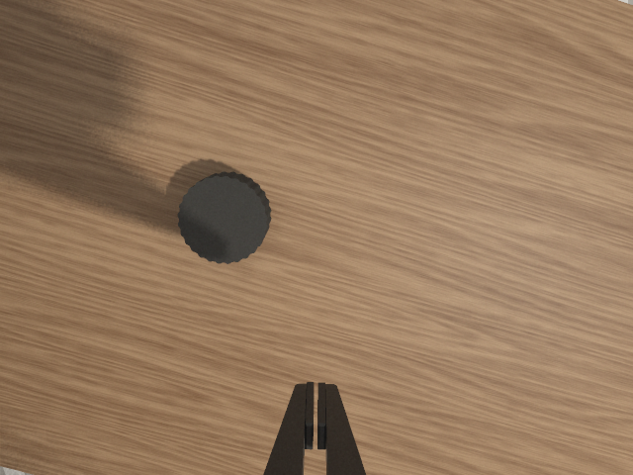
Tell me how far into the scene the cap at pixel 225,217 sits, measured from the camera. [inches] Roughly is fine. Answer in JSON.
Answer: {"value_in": 7}
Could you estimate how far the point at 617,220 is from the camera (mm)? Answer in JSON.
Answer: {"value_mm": 188}
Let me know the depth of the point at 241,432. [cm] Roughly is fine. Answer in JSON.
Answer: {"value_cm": 21}
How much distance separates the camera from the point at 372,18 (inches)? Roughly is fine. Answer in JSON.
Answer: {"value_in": 7}
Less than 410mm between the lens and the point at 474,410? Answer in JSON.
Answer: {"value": true}
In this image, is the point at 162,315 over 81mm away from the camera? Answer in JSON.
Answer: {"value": true}
